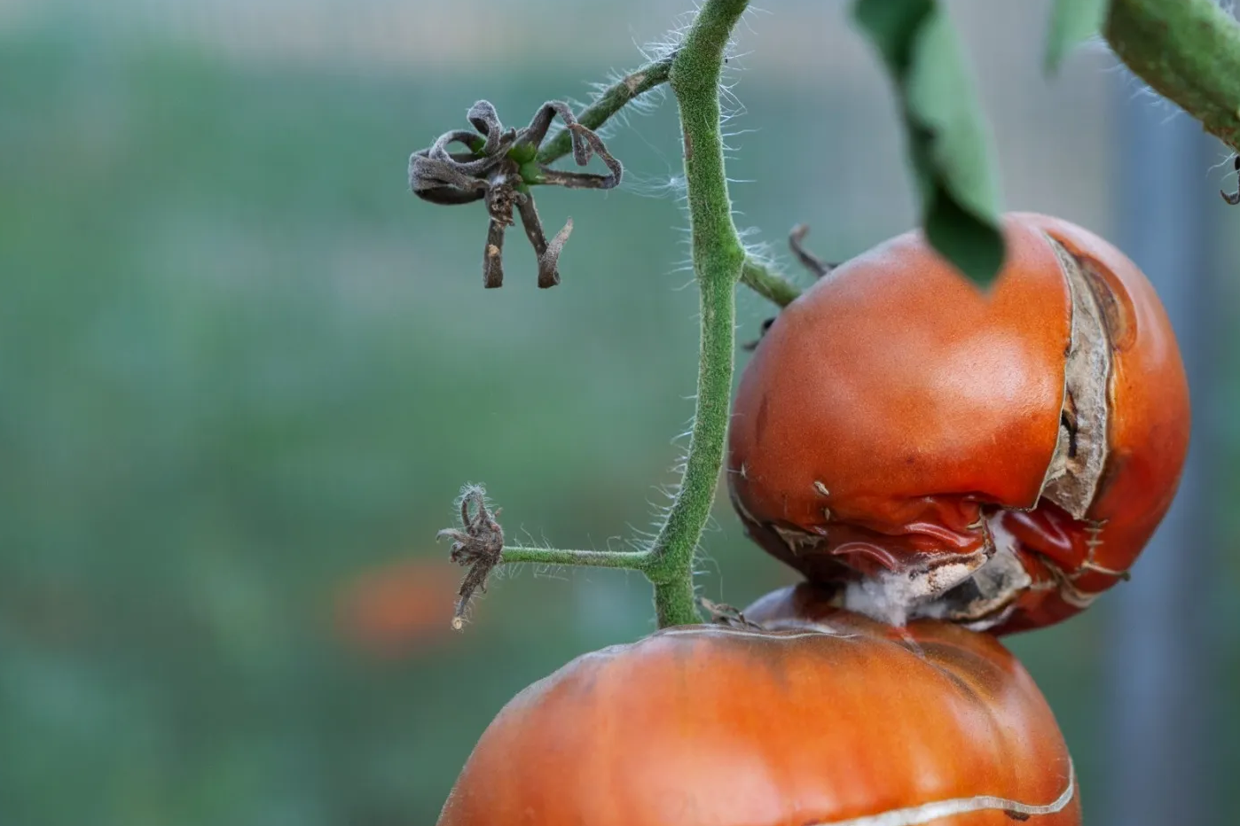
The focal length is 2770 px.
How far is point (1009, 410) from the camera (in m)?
0.399
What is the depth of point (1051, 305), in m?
0.404
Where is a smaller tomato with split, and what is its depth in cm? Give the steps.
Pixel: (964, 429)
Edge pixels: (728, 487), (1182, 380)
Size in the image = √((1182 − 728)² + (487 − 380)²) = 466 px
Physical size ≈ 6.8 cm
Distance = focal length × physical size ÷ size in the image = 2770 × 6.8 ÷ 466 = 40.4 cm
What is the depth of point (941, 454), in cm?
39.6
